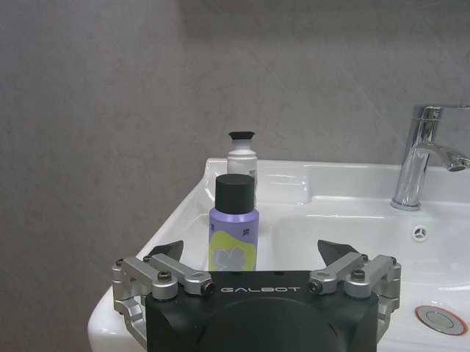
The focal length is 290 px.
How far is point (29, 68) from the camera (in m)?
0.596
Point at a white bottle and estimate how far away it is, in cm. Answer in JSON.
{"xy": [241, 158], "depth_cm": 36.6}
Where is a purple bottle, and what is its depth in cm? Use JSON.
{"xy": [233, 223], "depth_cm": 22.6}
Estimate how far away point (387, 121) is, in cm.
56.2
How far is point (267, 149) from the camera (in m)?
0.597
